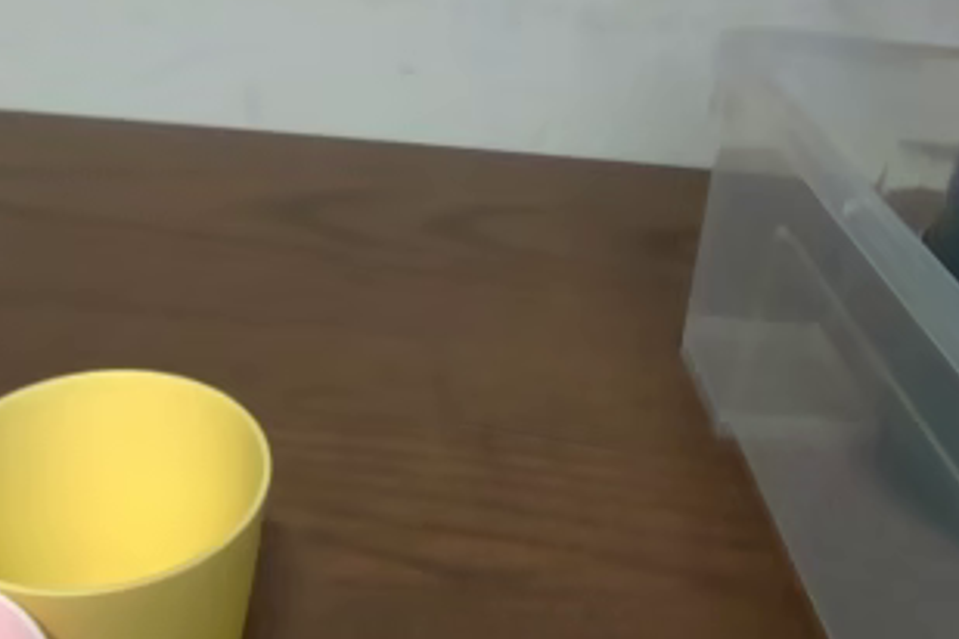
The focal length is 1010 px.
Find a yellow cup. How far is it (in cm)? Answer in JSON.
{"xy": [100, 479], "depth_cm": 27.4}
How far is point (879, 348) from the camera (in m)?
0.27
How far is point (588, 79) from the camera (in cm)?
58.8
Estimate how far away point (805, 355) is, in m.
0.32
